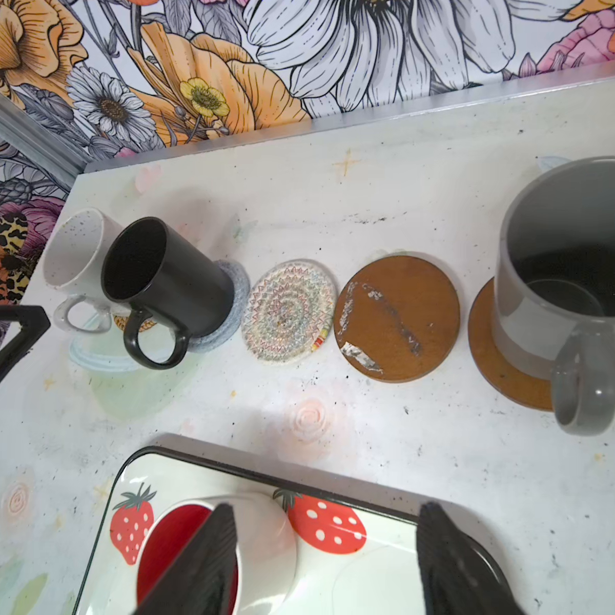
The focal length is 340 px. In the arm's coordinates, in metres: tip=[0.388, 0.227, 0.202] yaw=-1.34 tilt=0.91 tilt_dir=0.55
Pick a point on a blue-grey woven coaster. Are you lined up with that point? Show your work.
Blue-grey woven coaster: pixel (200, 344)
Where the gripper would land if it went straight down: (417, 490)
Gap right in the image ≈ -0.219 m
Gap up in the image ≈ 0.135 m
Image right, in the arm's axes = (cos(yaw), sin(yaw)) = (cos(-1.34), sin(-1.34)) = (0.229, -0.973)
Image up, in the arm's axes = (-sin(yaw), cos(yaw)) = (0.973, 0.229)
Move = gap right × image right + gap up × image up = -0.219 × (0.229, -0.973) + 0.135 × (0.973, 0.229) = (0.081, 0.244) m
Target = tip + move = (0.388, 0.227) + (0.081, 0.244) = (0.469, 0.471) m
Length of the move = √(0.081² + 0.244²) = 0.257 m
Lined up (within 0.02 m)? 0.257 ≥ 0.02, so no
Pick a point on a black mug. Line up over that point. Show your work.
Black mug: pixel (159, 276)
Where the gripper would land if it went straight down: (417, 490)
Gap right in the image ≈ -0.186 m
Gap up in the image ≈ 0.158 m
Image right, in the arm's axes = (cos(yaw), sin(yaw)) = (cos(-1.34), sin(-1.34)) = (0.229, -0.973)
Image up, in the arm's axes = (-sin(yaw), cos(yaw)) = (0.973, 0.229)
Move = gap right × image right + gap up × image up = -0.186 × (0.229, -0.973) + 0.158 × (0.973, 0.229) = (0.111, 0.217) m
Target = tip + move = (0.388, 0.227) + (0.111, 0.217) = (0.499, 0.444) m
Length of the move = √(0.111² + 0.217²) = 0.244 m
Lined up before the move (within 0.02 m)? 0.244 ≥ 0.02, so no
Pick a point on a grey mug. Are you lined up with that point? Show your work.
Grey mug: pixel (610, 236)
Where the gripper would land if it went straight down: (417, 490)
Gap right in the image ≈ 0.132 m
Gap up in the image ≈ 0.128 m
Image right, in the arm's axes = (cos(yaw), sin(yaw)) = (cos(-1.34), sin(-1.34)) = (0.229, -0.973)
Image up, in the arm's axes = (-sin(yaw), cos(yaw)) = (0.973, 0.229)
Move = gap right × image right + gap up × image up = 0.132 × (0.229, -0.973) + 0.128 × (0.973, 0.229) = (0.155, -0.099) m
Target = tip + move = (0.388, 0.227) + (0.155, -0.099) = (0.543, 0.128) m
Length of the move = √(0.155² + (-0.099)²) = 0.184 m
Lined up (within 0.02 m)? 0.184 ≥ 0.02, so no
